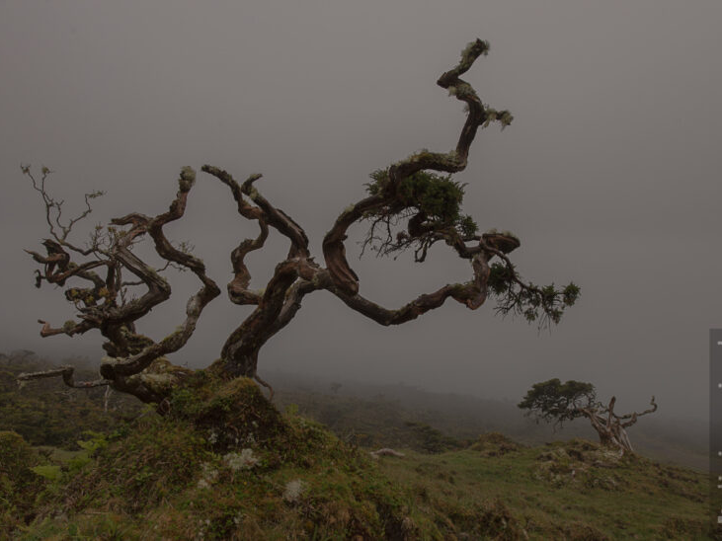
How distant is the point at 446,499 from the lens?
1176cm

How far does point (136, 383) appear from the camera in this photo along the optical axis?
28.2 feet

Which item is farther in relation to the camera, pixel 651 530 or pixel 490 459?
pixel 490 459

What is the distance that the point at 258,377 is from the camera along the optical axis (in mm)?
9955

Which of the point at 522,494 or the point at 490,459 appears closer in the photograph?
the point at 522,494

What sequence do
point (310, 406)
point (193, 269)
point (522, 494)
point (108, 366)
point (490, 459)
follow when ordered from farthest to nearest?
point (310, 406) → point (490, 459) → point (522, 494) → point (193, 269) → point (108, 366)

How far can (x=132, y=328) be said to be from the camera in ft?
39.3

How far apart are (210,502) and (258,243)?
26.2 feet

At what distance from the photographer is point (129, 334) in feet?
37.3

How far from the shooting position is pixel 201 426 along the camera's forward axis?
22.9ft

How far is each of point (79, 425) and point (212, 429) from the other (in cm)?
1916

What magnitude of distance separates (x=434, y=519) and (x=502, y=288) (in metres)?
6.57

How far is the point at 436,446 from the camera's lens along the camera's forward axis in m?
34.7

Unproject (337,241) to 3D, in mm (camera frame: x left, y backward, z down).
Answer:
(630, -8721, -779)

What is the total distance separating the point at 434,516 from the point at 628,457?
25.7 metres

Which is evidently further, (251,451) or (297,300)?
(297,300)

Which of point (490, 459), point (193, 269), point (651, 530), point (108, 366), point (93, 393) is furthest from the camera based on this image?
point (93, 393)

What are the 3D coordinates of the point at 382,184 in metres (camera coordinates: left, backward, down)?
(-0.53, -8.10, -2.13)

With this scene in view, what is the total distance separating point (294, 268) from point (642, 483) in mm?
25192

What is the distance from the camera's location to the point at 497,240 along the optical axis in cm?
930

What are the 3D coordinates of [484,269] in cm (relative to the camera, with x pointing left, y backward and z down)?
(-329, -883, -5)

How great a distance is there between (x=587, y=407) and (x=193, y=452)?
38.2m

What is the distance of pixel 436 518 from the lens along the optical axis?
857 centimetres
